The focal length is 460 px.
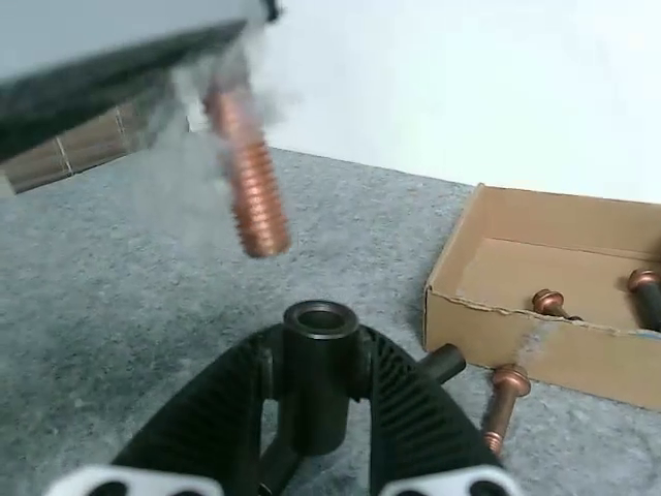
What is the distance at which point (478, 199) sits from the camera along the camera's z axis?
364 millimetres

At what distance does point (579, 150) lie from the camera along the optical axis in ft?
1.397

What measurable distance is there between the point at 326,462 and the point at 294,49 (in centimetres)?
47.9

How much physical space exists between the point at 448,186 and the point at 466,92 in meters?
0.096

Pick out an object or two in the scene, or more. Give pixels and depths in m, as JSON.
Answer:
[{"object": "loose bolt", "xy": [502, 398], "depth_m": 0.251}, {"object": "black sleeve", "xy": [319, 355], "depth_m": 0.112}]

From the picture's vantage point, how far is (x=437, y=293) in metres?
0.266

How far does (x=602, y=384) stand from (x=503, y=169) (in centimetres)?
27.6

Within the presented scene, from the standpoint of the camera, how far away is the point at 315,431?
121mm

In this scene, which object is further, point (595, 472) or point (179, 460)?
point (595, 472)

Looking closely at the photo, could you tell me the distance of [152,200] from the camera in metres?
0.527

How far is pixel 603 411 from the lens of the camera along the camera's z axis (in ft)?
0.819

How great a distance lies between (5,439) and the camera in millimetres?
265

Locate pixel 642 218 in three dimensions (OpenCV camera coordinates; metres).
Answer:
(0.219, -0.022, 0.341)

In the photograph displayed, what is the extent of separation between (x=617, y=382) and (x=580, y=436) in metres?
0.035

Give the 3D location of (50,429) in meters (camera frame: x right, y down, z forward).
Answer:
(-0.169, 0.105, 0.269)

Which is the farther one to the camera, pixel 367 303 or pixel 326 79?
pixel 326 79

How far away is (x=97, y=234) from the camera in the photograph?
470mm

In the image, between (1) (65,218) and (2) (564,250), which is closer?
(2) (564,250)
